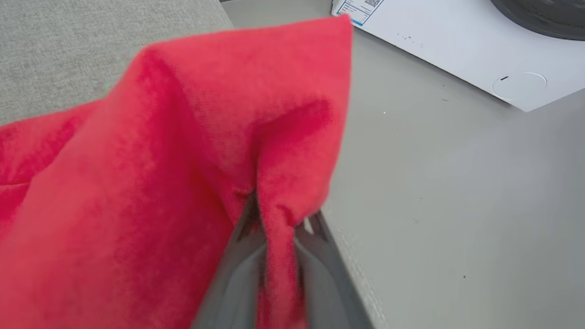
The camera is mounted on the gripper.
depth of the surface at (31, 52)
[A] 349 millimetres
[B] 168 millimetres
[B]

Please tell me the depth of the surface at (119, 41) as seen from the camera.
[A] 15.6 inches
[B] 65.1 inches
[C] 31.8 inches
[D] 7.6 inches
[D]

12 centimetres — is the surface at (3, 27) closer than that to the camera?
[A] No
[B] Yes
[A]

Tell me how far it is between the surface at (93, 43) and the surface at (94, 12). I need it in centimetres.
2.4 centimetres

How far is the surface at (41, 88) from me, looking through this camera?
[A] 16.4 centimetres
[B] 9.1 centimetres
[A]

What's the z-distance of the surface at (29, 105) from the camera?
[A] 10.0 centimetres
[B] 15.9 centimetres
[B]

